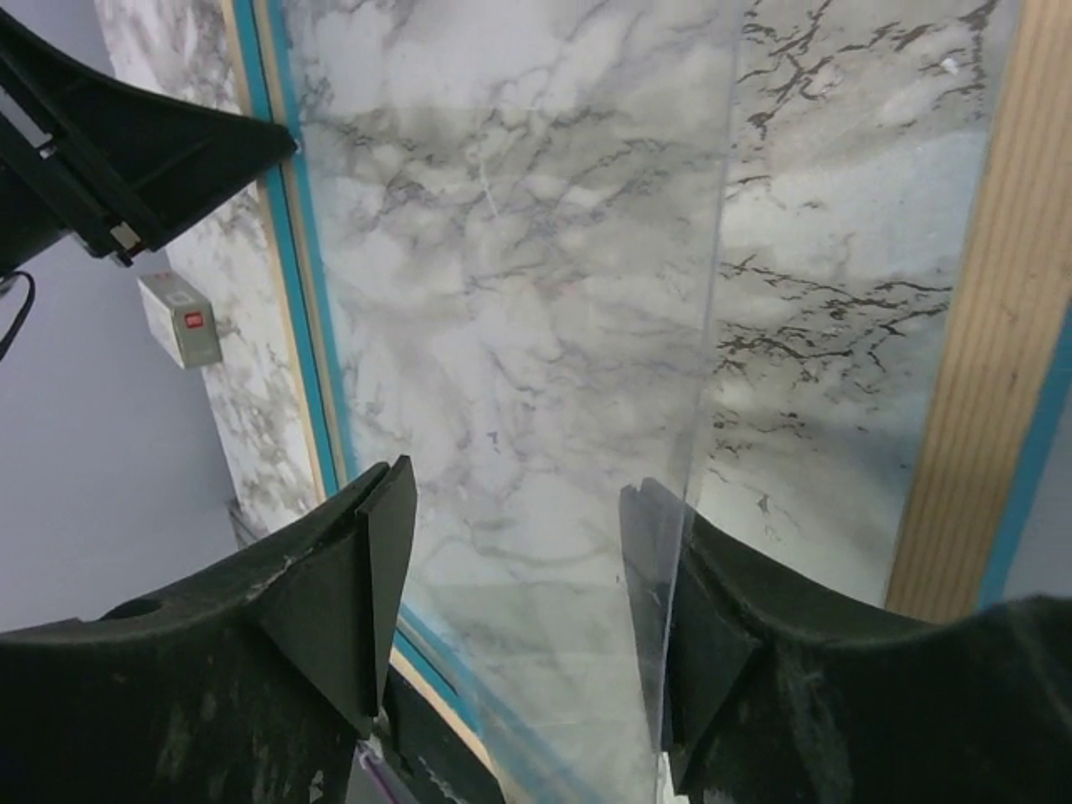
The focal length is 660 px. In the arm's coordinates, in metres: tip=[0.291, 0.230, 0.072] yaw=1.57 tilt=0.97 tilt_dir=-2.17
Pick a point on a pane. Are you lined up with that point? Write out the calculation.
Pane: at (515, 158)
Where the gripper would land if lowered straight down: (680, 424)
Gap right in the image ≈ -0.067 m
Gap up in the image ≈ 0.069 m
Image right, in the arm's axes = (cos(yaw), sin(yaw)) = (cos(1.57), sin(1.57)) = (0.001, 1.000)
Image up, in the arm's axes = (-sin(yaw), cos(yaw)) = (-1.000, 0.001)
Move = gap right × image right + gap up × image up = -0.067 × (0.001, 1.000) + 0.069 × (-1.000, 0.001) = (-0.069, -0.067) m
Target = tip + move = (0.291, 0.230) + (-0.069, -0.067) = (0.222, 0.163) m
Length of the move = √((-0.069)² + (-0.067)²) = 0.096 m
Lined up (within 0.02 m)? 0.096 ≥ 0.02, so no
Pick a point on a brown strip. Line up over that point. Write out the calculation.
Brown strip: at (1007, 317)
Where the gripper would land if lowered straight down: (680, 424)
Gap right in the image ≈ 0.071 m
Gap up in the image ≈ 0.044 m
Image right, in the arm's axes = (cos(yaw), sin(yaw)) = (cos(1.57), sin(1.57)) = (0.001, 1.000)
Image up, in the arm's axes = (-sin(yaw), cos(yaw)) = (-1.000, 0.001)
Move = gap right × image right + gap up × image up = 0.071 × (0.001, 1.000) + 0.044 × (-1.000, 0.001) = (-0.044, 0.071) m
Target = tip + move = (0.291, 0.230) + (-0.044, 0.071) = (0.247, 0.301) m
Length of the move = √((-0.044)² + 0.071²) = 0.084 m
Already lined up (within 0.02 m)? 0.084 ≥ 0.02, so no
